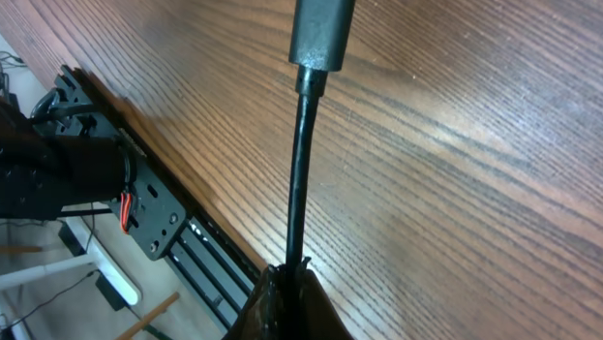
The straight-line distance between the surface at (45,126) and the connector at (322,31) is 15.2 inches.
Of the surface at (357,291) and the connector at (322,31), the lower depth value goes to the connector at (322,31).
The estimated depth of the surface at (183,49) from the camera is 12.2 inches.
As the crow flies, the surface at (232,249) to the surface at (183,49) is 7.9 inches.
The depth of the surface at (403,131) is 9.2 inches.
